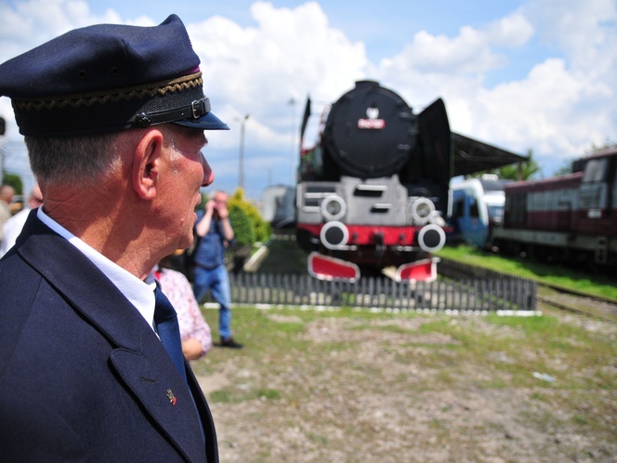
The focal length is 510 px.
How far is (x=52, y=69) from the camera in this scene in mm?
1013

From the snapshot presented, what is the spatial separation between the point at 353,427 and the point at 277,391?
1.01 m

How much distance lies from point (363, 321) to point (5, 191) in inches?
217

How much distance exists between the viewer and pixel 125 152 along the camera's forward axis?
107 centimetres

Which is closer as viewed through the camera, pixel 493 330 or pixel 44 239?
pixel 44 239

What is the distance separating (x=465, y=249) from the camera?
2252 cm

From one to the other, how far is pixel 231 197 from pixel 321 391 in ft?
69.9

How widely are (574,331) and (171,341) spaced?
25.4 feet

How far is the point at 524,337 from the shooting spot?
723 cm

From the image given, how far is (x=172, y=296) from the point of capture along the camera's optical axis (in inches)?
110

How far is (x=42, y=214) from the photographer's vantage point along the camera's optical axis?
108cm

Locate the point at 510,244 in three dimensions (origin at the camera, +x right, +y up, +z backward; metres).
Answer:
(8.26, -0.51, -20.51)

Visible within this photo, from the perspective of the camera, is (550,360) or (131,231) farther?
(550,360)

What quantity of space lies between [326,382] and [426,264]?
4.88 metres

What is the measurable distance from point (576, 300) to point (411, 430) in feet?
25.5

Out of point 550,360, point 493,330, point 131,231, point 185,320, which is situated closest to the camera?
point 131,231

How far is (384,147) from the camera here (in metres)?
9.81

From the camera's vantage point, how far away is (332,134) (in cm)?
976

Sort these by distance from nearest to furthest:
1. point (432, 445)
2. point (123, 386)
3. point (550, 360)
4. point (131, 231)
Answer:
point (123, 386)
point (131, 231)
point (432, 445)
point (550, 360)

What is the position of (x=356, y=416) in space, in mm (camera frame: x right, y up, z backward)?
(428, -1655, -4508)

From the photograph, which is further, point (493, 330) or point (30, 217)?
point (493, 330)

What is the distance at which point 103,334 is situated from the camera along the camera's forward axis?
97cm

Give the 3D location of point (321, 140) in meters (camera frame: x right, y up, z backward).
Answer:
(0.28, 1.83, -10.24)
